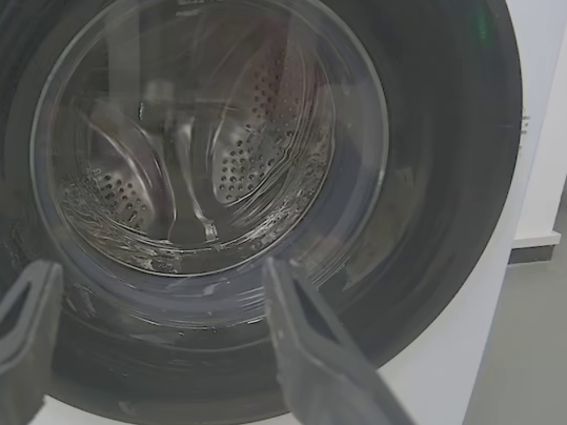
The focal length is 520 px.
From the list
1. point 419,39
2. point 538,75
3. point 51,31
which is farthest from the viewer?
point 538,75

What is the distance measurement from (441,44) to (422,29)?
19 millimetres

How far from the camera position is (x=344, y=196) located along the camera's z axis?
50.8 cm

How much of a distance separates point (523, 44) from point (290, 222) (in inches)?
9.58

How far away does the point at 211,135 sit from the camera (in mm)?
475

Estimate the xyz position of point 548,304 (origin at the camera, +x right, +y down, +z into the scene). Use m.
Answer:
(0.541, 0.195, 1.199)

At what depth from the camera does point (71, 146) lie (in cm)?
41.7

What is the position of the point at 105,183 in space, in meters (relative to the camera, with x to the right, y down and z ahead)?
(-0.161, -0.027, 0.454)

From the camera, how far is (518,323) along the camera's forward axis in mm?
1125

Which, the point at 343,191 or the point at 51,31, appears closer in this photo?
the point at 51,31

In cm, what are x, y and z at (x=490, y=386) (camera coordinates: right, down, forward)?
(34.2, 29.5, 94.2)

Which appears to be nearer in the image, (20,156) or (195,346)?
(20,156)

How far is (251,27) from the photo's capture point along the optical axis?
42.5 centimetres

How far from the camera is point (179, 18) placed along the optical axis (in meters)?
0.400

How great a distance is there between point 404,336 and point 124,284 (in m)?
0.266

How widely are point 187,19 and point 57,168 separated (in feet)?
0.526

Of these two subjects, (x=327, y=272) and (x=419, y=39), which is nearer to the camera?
(x=419, y=39)

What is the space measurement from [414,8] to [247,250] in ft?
0.840

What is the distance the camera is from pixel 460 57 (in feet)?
1.392

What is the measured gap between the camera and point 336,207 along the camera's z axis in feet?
1.689

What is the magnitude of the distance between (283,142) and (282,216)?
0.245ft

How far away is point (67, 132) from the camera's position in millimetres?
410

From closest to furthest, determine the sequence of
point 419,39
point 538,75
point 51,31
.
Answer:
point 51,31 → point 419,39 → point 538,75
